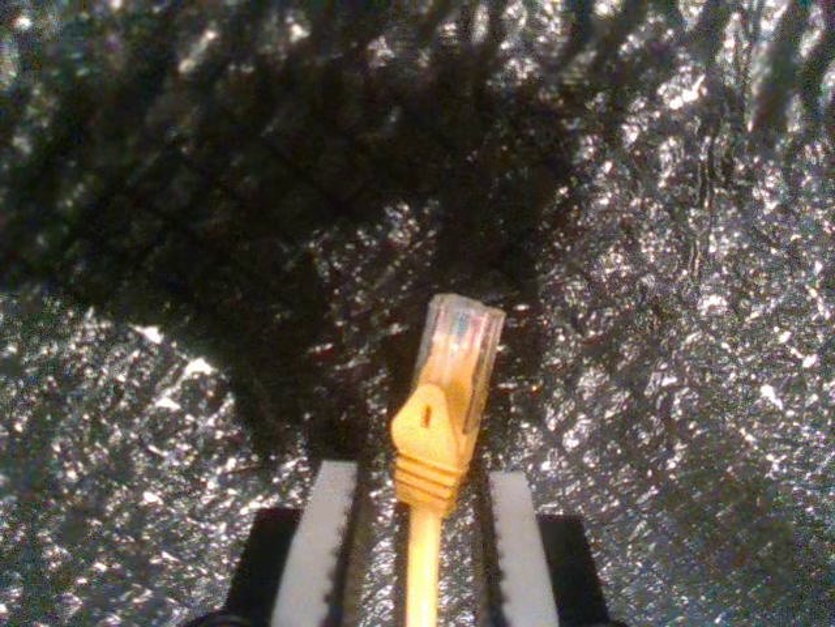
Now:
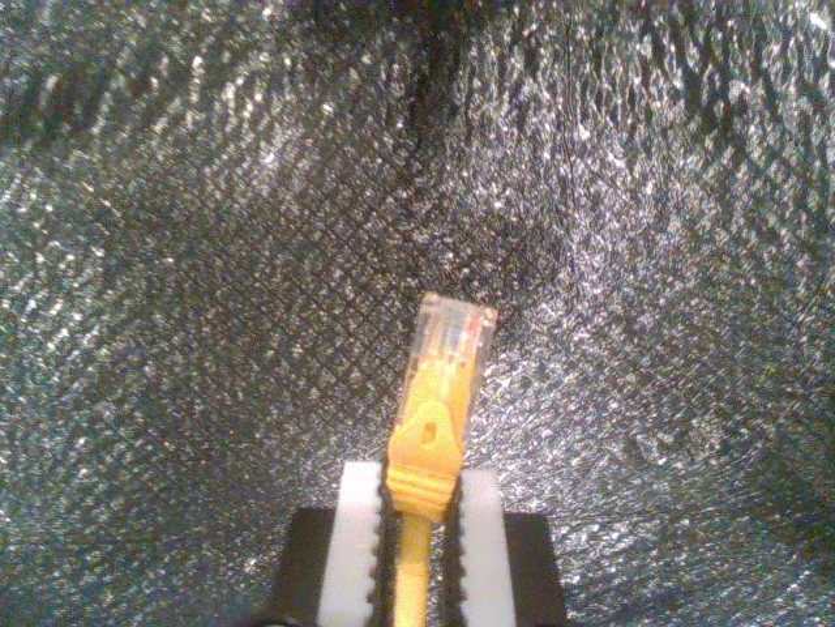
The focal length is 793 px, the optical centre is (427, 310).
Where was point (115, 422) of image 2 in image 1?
out of view
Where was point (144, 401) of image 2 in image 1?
out of view
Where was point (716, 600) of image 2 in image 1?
out of view
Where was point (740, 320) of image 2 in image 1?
out of view
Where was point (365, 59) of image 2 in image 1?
out of view
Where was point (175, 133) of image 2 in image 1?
out of view
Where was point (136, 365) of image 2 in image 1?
out of view
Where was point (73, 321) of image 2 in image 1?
out of view
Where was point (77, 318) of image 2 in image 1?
out of view
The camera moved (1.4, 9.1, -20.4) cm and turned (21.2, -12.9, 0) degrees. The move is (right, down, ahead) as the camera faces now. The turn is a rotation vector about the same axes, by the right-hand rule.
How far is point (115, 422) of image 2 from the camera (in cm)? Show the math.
Match in image 1: out of view, so can't triangulate
Depth ≈ 34.7 cm
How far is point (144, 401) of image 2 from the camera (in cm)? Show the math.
Match in image 1: out of view, so can't triangulate
Depth ≈ 34.5 cm
